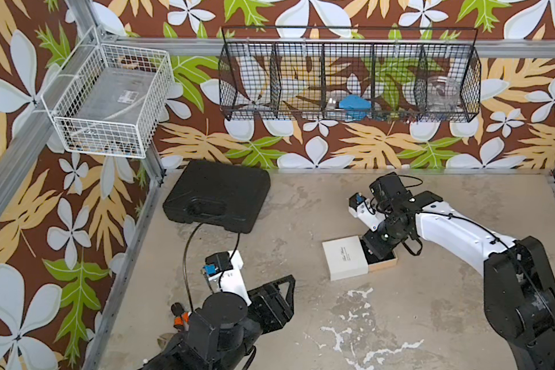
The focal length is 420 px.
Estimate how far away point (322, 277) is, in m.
1.008
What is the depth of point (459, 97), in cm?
100.8
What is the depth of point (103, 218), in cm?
99.6
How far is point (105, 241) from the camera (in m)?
1.004
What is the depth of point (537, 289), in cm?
60.1
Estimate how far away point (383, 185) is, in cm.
83.2
